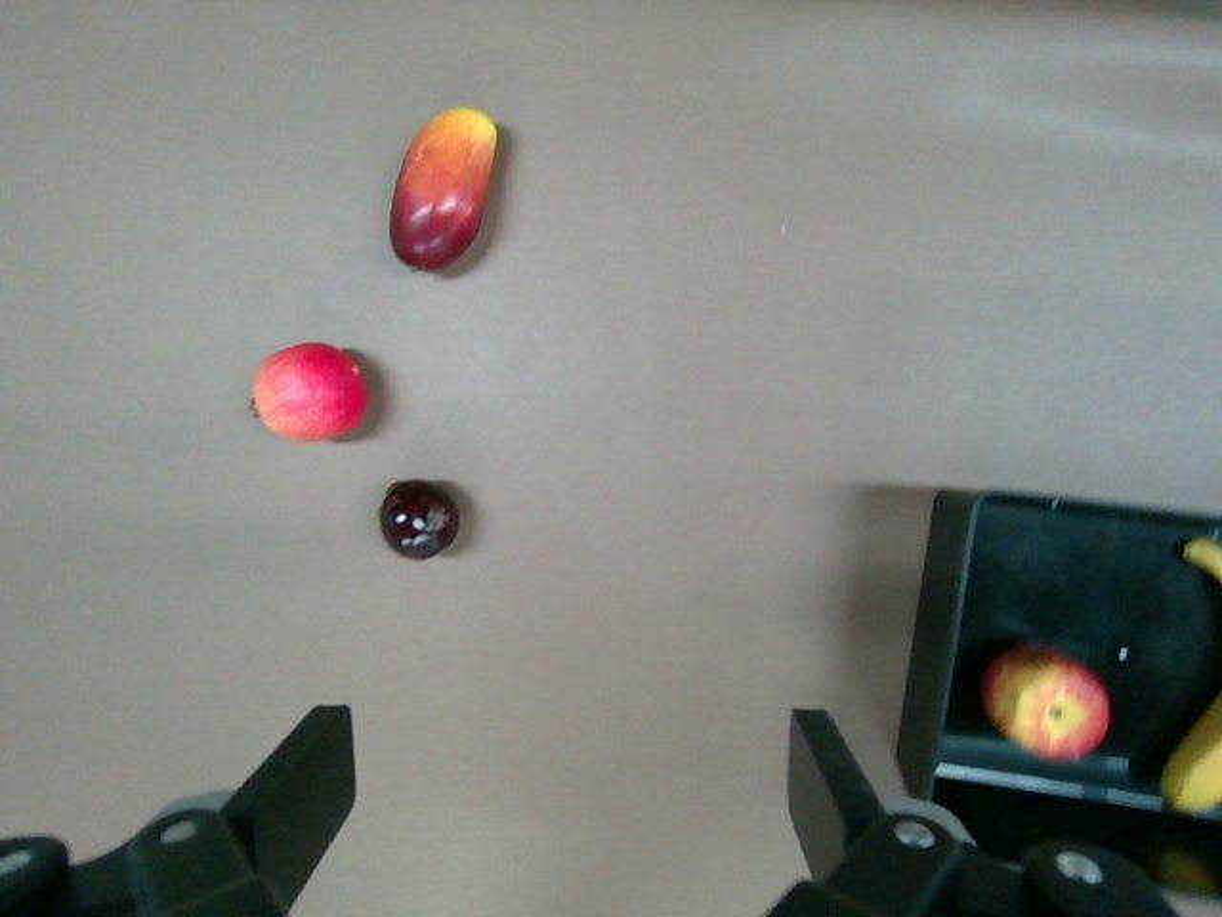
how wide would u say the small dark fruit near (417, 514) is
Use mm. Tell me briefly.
roughly 56 millimeters
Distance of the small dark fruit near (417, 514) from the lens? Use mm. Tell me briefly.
Approximately 547 millimeters.
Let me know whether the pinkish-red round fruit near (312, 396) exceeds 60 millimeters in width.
yes
